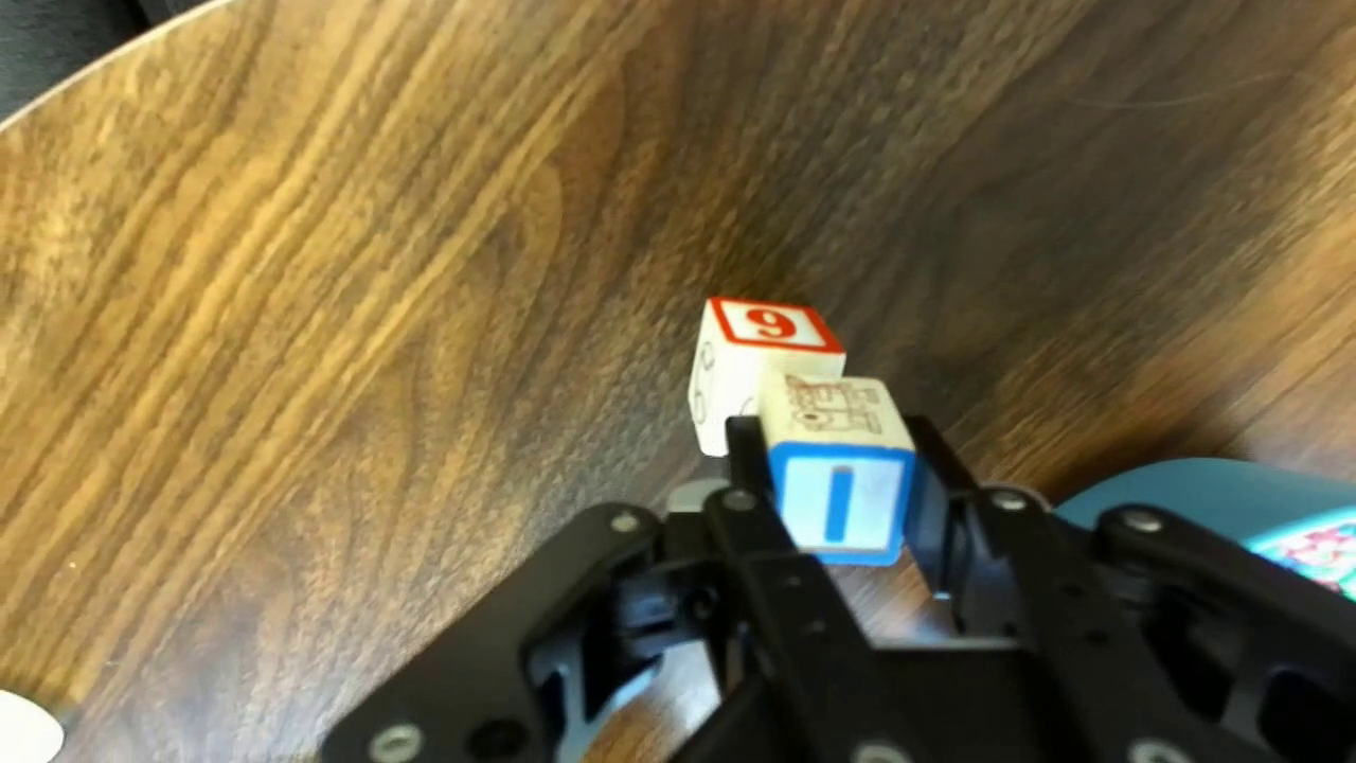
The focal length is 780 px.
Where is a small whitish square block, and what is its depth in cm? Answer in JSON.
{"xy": [760, 335], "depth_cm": 18.6}
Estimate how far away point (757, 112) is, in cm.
18.3
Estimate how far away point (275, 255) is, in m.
0.183
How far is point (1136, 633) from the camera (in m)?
0.089
